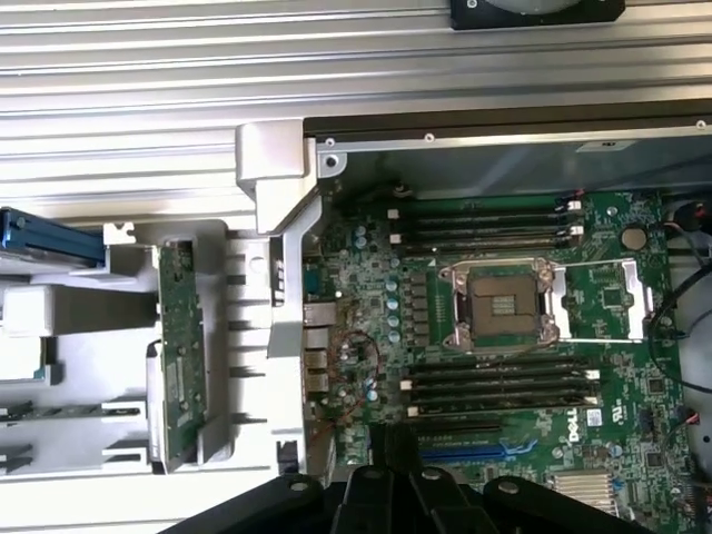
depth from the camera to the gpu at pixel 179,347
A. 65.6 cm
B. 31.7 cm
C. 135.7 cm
B
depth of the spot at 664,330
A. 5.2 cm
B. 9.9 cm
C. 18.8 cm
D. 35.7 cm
D
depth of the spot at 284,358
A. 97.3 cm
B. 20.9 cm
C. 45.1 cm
B
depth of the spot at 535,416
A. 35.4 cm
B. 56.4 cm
A
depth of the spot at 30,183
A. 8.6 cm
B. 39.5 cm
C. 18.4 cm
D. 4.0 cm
B
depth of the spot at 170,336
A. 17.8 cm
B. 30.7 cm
B
